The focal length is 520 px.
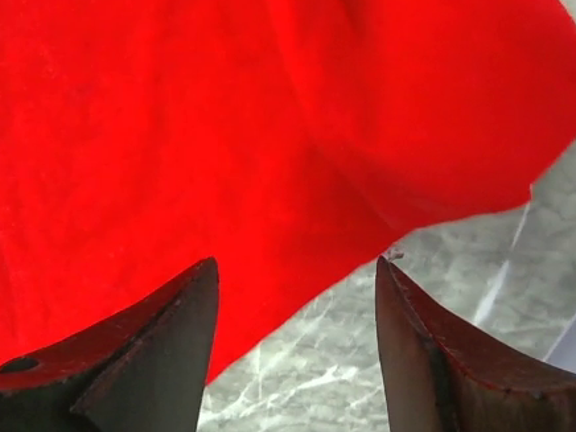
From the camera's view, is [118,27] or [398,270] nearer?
[398,270]

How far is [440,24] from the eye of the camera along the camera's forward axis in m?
0.15

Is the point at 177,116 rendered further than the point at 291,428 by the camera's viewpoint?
No

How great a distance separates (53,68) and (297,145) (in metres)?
0.08

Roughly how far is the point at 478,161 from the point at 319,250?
6.6 centimetres

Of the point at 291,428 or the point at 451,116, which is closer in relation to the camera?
the point at 451,116

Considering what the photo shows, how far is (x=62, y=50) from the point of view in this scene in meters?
0.17

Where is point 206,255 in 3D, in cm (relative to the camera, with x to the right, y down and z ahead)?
(-3.1, 1.5, 19.9)

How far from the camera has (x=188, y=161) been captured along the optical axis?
182 mm

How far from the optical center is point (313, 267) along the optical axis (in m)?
0.20

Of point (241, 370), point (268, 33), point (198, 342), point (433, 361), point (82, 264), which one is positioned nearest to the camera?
point (433, 361)

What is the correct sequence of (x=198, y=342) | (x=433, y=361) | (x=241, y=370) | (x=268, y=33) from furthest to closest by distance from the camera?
(x=241, y=370)
(x=268, y=33)
(x=198, y=342)
(x=433, y=361)

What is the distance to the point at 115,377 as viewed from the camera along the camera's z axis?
0.248 feet

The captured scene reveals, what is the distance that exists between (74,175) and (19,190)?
0.02m

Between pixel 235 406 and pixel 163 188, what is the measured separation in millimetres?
109

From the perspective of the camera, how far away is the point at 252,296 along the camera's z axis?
0.681ft

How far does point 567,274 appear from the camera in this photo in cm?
20.2

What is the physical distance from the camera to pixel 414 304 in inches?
4.15

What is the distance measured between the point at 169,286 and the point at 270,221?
0.07m

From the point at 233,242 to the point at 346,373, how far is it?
8.0 centimetres

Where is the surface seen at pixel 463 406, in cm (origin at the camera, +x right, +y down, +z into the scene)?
(2.0, 2.2, 5.9)

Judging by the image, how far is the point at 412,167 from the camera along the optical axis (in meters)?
0.17

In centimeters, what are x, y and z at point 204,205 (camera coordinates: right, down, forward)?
(-3.0, -0.4, 19.0)
